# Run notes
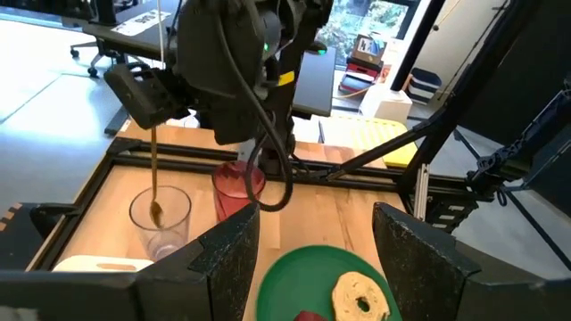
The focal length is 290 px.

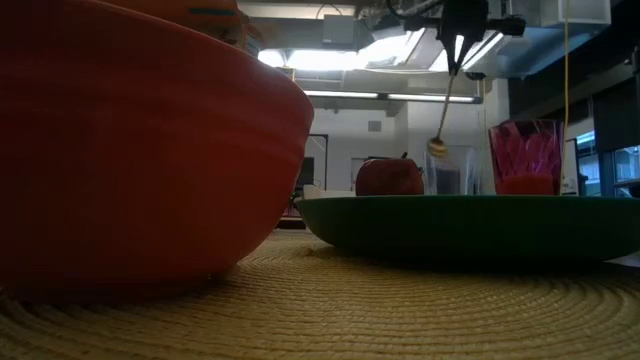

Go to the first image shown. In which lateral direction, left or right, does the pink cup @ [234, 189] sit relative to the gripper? Left.
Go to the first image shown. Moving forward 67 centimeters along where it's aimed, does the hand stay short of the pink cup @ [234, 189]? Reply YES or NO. NO.
